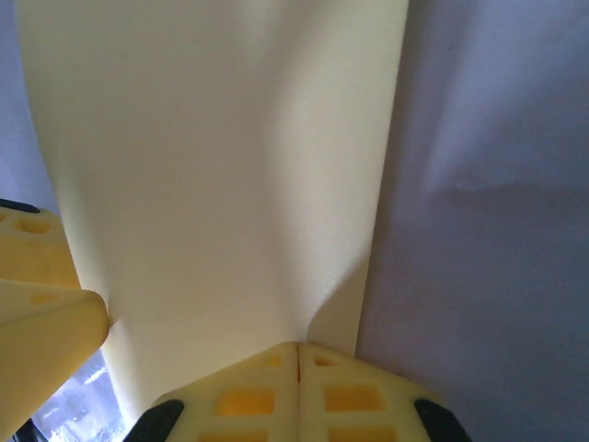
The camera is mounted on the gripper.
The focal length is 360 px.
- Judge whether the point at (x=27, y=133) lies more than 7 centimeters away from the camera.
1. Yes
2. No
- 1
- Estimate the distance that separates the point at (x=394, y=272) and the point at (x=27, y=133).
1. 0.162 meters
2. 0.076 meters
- 1
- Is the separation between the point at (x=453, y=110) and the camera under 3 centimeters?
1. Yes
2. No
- 2
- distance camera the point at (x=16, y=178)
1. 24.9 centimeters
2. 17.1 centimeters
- 2
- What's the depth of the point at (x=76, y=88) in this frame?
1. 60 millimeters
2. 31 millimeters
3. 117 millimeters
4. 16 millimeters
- 3
